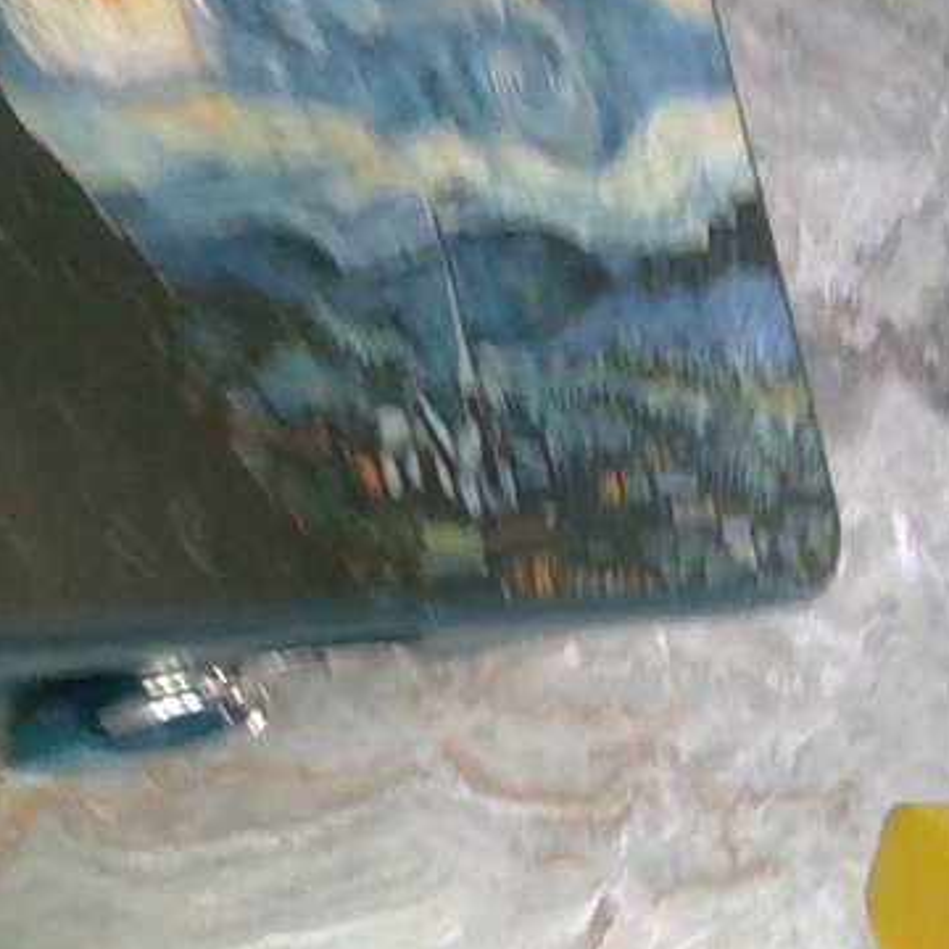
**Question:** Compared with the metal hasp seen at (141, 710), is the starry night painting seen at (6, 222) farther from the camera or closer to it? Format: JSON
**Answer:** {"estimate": "closer"}

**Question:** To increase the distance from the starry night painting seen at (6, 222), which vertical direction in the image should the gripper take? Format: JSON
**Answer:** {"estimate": "down"}

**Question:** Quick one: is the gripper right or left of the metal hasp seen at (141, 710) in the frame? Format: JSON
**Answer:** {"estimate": "right"}

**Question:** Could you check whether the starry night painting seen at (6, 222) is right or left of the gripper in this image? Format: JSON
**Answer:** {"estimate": "left"}

